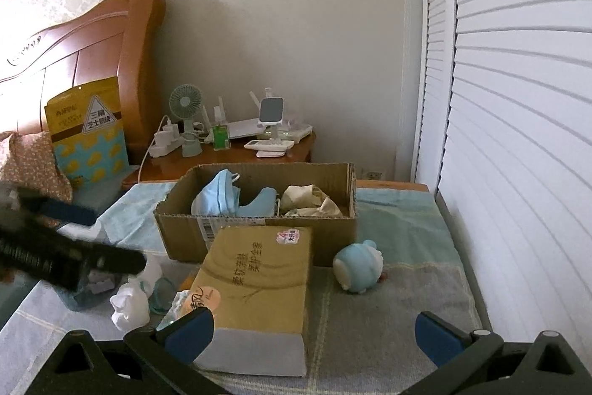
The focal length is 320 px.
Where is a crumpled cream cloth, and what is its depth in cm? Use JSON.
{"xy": [312, 201], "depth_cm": 40.5}
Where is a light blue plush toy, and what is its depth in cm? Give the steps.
Location: (359, 267)
Endpoints: (337, 279), (382, 254)
Span in the image = sqrt((382 - 337)^2 + (279 - 254)^2) = 51 px
True span ≈ 5.0 cm
Depth = focal length * true span / span in the image = 320 * 5.0 / 51 = 31.4 cm
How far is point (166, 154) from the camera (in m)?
0.876
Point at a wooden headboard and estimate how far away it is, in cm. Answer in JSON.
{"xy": [74, 60], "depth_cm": 79.0}
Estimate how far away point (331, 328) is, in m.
0.273
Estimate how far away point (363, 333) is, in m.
0.265
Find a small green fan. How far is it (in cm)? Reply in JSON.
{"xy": [185, 108], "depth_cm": 79.2}
